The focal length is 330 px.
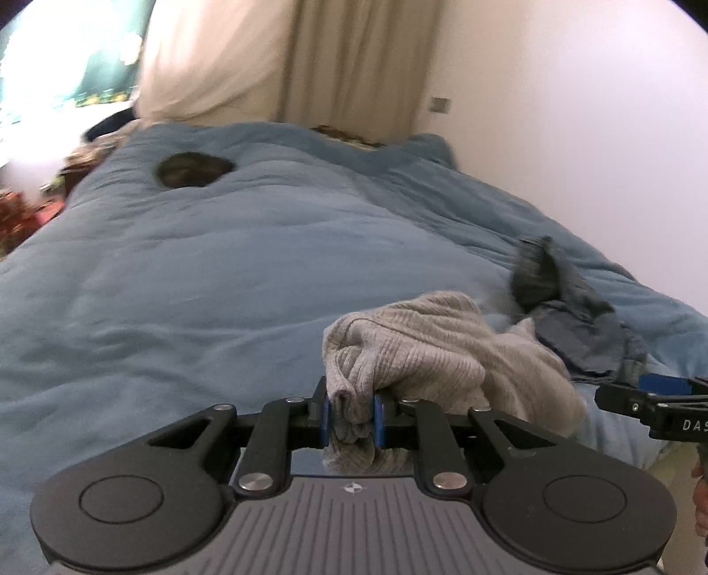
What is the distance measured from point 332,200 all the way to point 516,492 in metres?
0.72

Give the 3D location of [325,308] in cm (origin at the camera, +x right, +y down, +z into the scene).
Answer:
(-4.0, 0.1, 39.3)

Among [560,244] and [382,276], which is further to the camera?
[560,244]

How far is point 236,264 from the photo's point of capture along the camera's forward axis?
0.46m

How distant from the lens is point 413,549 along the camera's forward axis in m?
0.04

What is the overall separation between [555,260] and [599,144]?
2.432 feet

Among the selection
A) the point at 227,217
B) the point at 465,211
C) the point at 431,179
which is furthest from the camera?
the point at 431,179

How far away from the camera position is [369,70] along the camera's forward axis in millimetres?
1479

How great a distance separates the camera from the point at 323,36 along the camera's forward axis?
1.32 metres

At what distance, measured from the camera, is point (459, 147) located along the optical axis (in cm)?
142.7

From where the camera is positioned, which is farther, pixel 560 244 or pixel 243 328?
pixel 560 244

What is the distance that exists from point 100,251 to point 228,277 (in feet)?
0.95

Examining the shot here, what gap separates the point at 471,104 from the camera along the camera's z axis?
1.29 meters

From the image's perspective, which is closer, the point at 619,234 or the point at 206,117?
the point at 619,234

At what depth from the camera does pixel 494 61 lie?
109.3 centimetres

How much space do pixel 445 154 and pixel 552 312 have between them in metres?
1.24

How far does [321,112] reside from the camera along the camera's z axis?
62.40 inches

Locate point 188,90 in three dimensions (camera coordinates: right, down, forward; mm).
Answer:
(-892, -1149, 1283)

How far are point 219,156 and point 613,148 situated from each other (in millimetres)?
1440

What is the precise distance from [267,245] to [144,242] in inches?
9.69

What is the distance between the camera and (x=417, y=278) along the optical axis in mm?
461

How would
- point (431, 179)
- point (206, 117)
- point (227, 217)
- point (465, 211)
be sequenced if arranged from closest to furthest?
point (227, 217)
point (465, 211)
point (431, 179)
point (206, 117)

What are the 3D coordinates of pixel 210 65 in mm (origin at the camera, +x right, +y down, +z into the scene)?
(-778, -1277, 1255)
